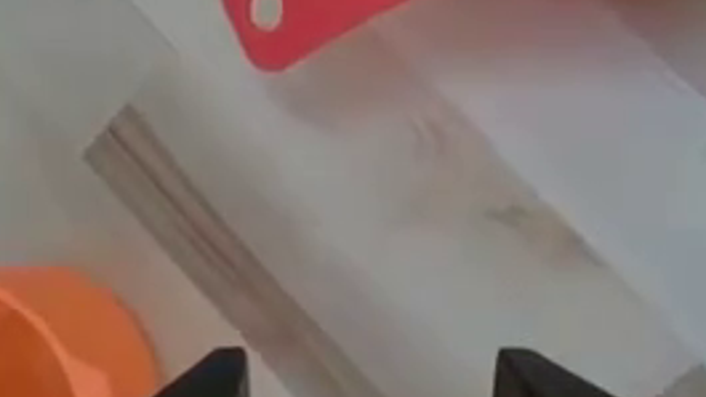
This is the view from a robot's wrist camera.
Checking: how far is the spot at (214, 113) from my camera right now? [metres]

I'd say 0.246 meters.

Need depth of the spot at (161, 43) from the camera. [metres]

Somewhere near 0.249 meters.

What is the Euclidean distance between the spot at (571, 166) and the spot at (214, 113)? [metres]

roughly 0.098 meters

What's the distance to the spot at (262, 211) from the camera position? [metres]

The spot at (262, 211) sits about 0.244 meters away.

